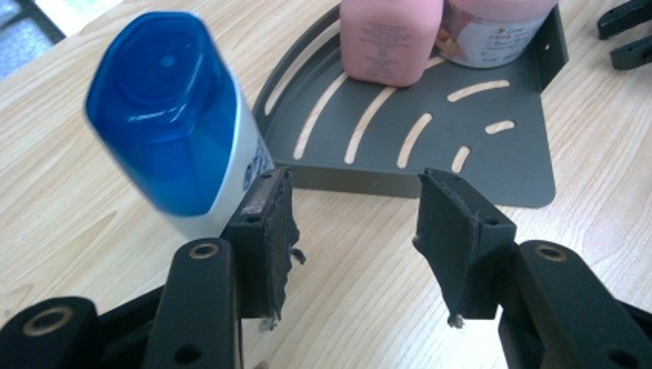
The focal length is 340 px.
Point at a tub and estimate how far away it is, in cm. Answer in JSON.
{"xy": [492, 26], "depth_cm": 24.5}
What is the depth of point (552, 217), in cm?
23.6
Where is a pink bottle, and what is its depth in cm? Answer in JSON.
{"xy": [392, 39], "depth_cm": 23.1}
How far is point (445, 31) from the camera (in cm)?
27.2
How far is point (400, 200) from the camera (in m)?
0.247
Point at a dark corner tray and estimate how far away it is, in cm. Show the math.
Pixel: (429, 131)
Edge pixels: (264, 83), (541, 108)
Apparent size = √((541 − 264)² + (108 − 83)²) = 278 px
Actual size ≈ 22.2 cm
Depth = focal length × actual size ÷ apparent size = 340 × 22.2 ÷ 278 = 27.2 cm
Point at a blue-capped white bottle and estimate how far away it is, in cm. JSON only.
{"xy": [172, 116], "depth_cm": 8.7}
